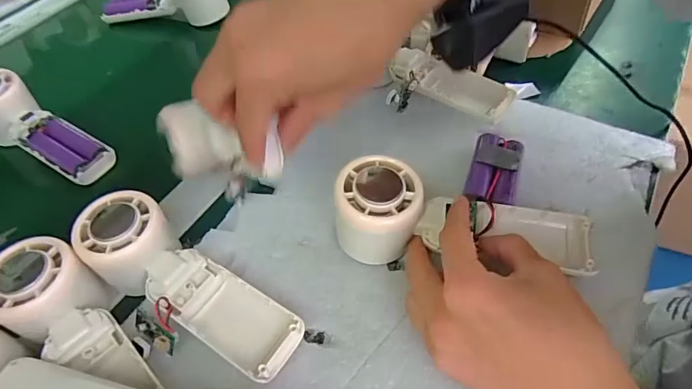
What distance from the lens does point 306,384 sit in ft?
0.87

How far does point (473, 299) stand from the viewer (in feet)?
0.73

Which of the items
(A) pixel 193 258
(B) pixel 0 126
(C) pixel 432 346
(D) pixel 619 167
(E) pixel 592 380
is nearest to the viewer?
(E) pixel 592 380

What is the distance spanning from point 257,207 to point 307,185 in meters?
0.04

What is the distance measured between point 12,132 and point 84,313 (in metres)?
0.24

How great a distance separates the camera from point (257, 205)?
351 millimetres

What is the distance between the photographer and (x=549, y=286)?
231mm

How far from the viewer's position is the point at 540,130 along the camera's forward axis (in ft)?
1.23

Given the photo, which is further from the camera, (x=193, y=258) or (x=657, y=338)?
(x=657, y=338)

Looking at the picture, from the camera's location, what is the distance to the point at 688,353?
0.34 m

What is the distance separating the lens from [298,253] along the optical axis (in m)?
0.32

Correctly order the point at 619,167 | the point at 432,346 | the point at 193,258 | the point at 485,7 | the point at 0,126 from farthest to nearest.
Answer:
1. the point at 0,126
2. the point at 619,167
3. the point at 193,258
4. the point at 485,7
5. the point at 432,346

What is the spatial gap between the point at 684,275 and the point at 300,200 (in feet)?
2.18

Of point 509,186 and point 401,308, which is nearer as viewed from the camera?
point 401,308

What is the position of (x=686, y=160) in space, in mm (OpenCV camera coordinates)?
(306, -30, 408)

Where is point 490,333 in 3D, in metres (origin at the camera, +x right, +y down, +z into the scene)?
(0.069, 0.066, 0.216)

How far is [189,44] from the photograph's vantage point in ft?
1.89

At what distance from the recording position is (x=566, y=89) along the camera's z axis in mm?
424

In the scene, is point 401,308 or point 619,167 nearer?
point 401,308

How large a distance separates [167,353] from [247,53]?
188 millimetres

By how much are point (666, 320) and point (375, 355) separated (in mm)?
259

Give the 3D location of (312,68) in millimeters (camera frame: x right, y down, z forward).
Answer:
(-16, -59, 214)

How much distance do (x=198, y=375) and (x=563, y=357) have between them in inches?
7.93
